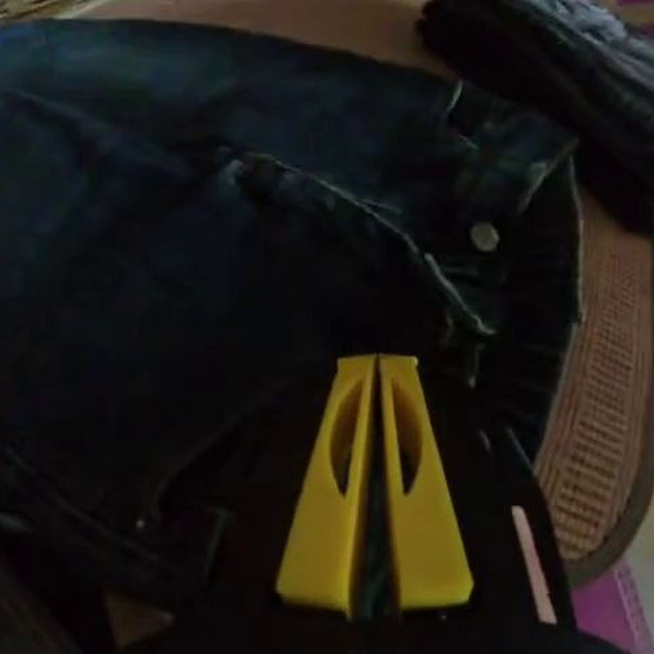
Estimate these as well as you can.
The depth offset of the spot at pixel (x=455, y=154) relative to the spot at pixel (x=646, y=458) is 12 cm.
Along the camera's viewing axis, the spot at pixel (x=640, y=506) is 22 cm out.
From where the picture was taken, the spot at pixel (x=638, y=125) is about 33 cm away.
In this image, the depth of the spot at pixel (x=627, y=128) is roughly 35 cm.
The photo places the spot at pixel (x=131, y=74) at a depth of 44 cm.
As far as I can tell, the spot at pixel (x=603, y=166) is 39 cm from the camera.
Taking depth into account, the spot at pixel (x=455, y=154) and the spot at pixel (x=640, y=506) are 36 cm apart.
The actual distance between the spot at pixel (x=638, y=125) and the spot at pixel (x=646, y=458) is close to 38 cm.
